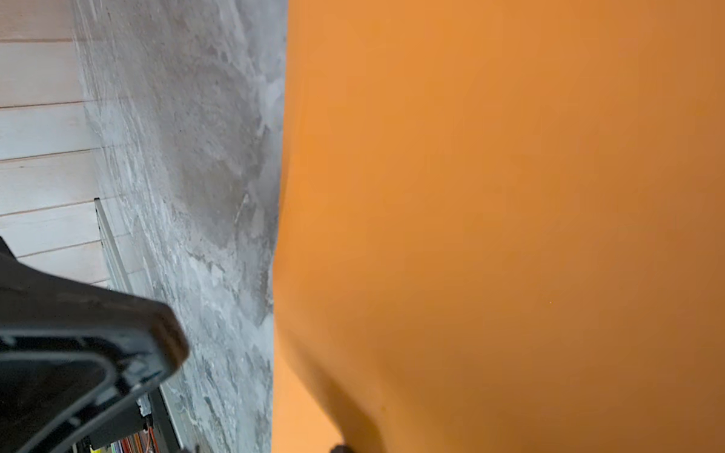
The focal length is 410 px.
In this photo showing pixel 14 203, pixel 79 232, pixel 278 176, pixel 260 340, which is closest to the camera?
pixel 278 176

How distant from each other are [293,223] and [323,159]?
0.061 ft

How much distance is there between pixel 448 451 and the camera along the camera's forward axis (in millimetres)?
67

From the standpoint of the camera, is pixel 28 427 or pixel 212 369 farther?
pixel 212 369

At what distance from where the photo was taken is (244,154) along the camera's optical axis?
0.339ft

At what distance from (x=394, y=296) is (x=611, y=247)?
0.032 meters

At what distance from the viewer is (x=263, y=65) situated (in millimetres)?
87

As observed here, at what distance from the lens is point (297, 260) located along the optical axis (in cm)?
9.2

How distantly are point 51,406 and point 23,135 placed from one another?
52.3cm

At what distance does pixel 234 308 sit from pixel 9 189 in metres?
0.531

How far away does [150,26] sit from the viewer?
14.7 cm

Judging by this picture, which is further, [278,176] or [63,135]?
[63,135]

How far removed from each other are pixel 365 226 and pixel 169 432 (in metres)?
0.351

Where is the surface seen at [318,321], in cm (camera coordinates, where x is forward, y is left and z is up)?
(9.0, 1.0, -2.0)

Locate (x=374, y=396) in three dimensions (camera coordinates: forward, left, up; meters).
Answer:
(0.079, -0.002, -0.030)

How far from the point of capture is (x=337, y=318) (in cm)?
8.4

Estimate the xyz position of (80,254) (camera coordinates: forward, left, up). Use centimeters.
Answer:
(55.4, 43.8, -4.0)

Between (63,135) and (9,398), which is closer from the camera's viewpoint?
(9,398)

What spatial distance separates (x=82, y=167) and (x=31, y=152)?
6.3 centimetres

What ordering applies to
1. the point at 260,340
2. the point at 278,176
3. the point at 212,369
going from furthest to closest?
the point at 212,369
the point at 260,340
the point at 278,176

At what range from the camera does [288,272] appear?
97mm

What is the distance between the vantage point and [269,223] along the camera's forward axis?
0.099 meters

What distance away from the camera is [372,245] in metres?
0.071
